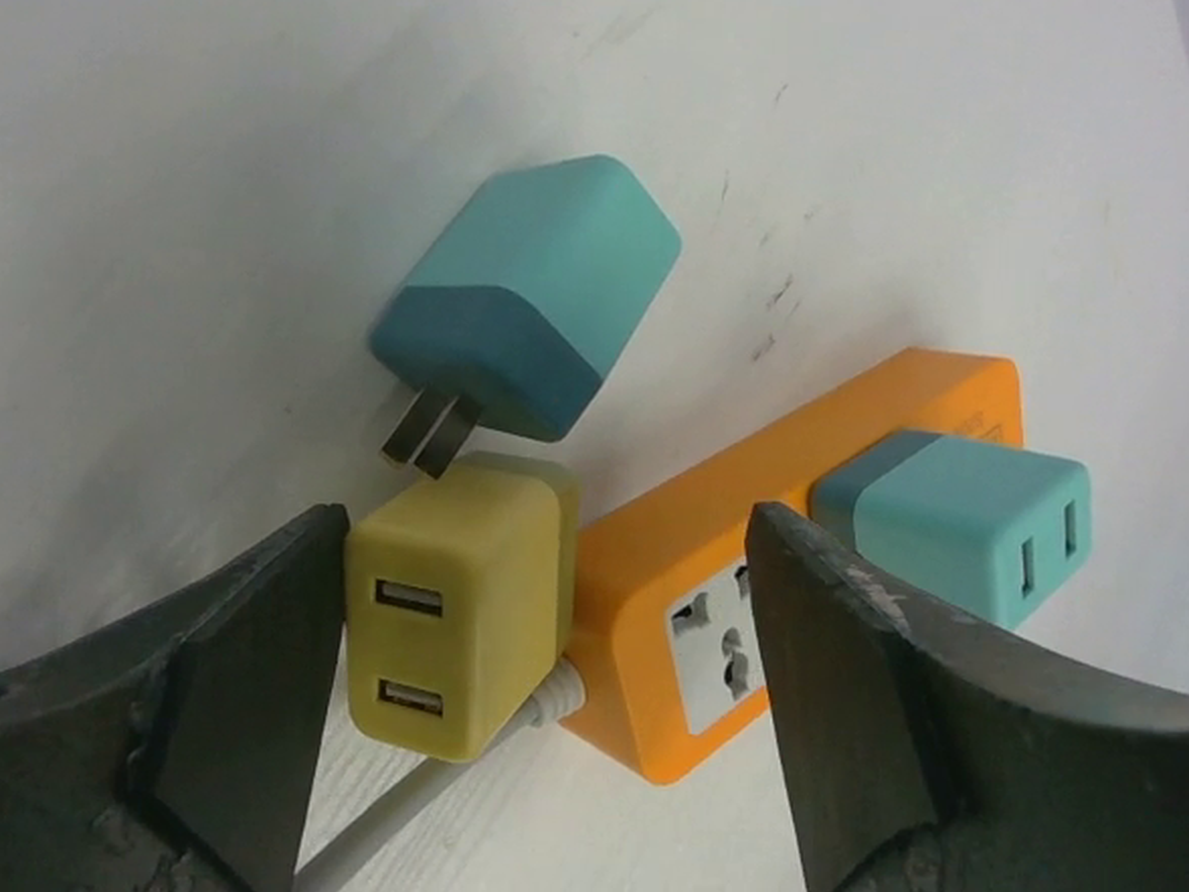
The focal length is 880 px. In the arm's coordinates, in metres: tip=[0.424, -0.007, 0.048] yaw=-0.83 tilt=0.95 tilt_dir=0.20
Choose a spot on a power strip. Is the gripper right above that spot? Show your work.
Power strip: at (662, 652)
Where the gripper would land: (543, 521)
Gap right in the image ≈ 0.035 m
Gap up in the image ≈ -0.035 m
Image right, in the arm's axes = (cos(yaw), sin(yaw)) = (cos(-0.83), sin(-0.83)) = (0.675, -0.738)
Image up, in the arm's axes = (-sin(yaw), cos(yaw)) = (0.738, 0.675)
Move = gap right * image right + gap up * image up = 0.035 * (0.675, -0.738) + (-0.035) * (0.738, 0.675) = (-0.002, -0.049) m
Goal = tip + move = (0.424, -0.007) + (-0.002, -0.049) = (0.422, -0.056) m
Length of the move = sqrt((-0.002)^2 + (-0.049)^2) = 0.049 m
Lined up (within 0.02 m)? 0.049 >= 0.02, so no
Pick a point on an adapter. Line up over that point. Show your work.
Adapter: at (524, 298)
Where the gripper would land: (543, 521)
Gap right in the image ≈ -0.006 m
Gap up in the image ≈ 0.038 m
Image right, in the arm's axes = (cos(yaw), sin(yaw)) = (cos(-0.83), sin(-0.83)) = (0.675, -0.738)
Image up, in the arm's axes = (-sin(yaw), cos(yaw)) = (0.738, 0.675)
Move = gap right * image right + gap up * image up = -0.006 * (0.675, -0.738) + 0.038 * (0.738, 0.675) = (0.024, 0.030) m
Goal = tip + move = (0.424, -0.007) + (0.024, 0.030) = (0.448, 0.023) m
Length of the move = sqrt(0.024^2 + 0.030^2) = 0.038 m
Lined up to begin with (within 0.02 m)? 0.038 >= 0.02, so no
